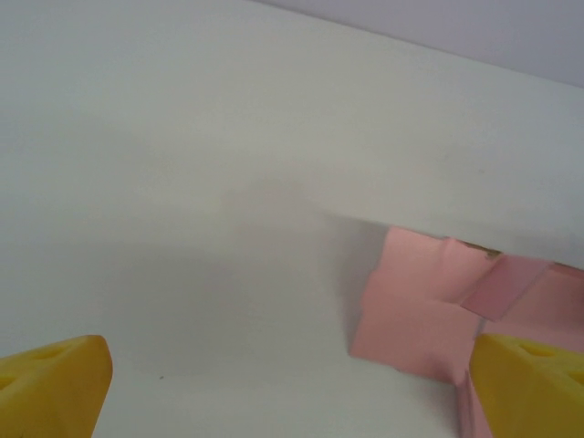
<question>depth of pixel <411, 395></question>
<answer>Approximately 243 mm.</answer>
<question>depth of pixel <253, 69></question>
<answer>Approximately 394 mm.</answer>
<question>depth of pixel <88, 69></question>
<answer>Approximately 339 mm.</answer>
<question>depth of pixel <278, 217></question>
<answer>Approximately 298 mm.</answer>
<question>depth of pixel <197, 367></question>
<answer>Approximately 222 mm.</answer>
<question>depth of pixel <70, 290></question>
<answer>Approximately 229 mm.</answer>
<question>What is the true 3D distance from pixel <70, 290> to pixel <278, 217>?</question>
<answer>Approximately 157 mm.</answer>
